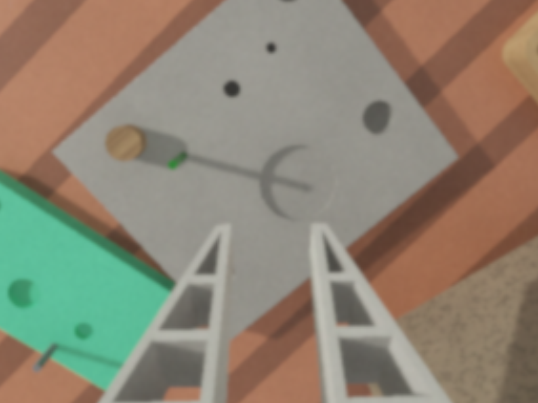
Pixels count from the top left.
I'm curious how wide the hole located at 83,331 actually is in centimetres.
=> 1.0
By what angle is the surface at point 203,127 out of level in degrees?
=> 0
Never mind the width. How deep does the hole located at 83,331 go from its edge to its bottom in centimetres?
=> 0.5
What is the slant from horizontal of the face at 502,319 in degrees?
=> 90
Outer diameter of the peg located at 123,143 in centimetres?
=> 1.7
